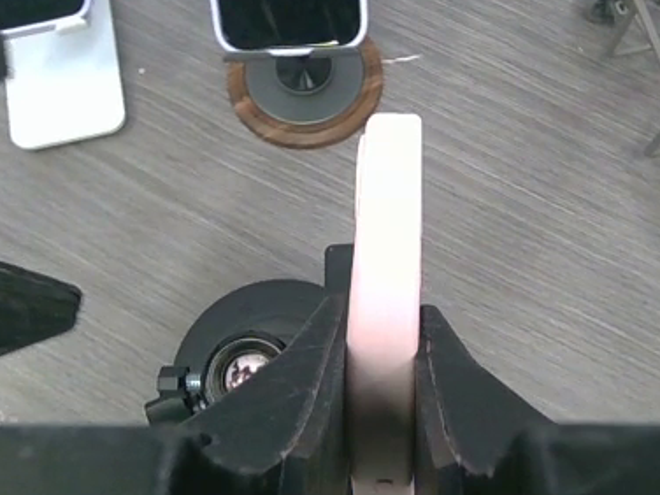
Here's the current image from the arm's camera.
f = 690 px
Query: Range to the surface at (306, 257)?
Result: ~38.7 cm
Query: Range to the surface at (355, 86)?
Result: ~40.7 cm
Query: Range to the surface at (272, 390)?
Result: ~9.4 cm
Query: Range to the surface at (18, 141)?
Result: ~41.1 cm
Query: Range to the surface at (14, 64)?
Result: ~42.5 cm
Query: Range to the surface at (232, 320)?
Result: ~35.6 cm
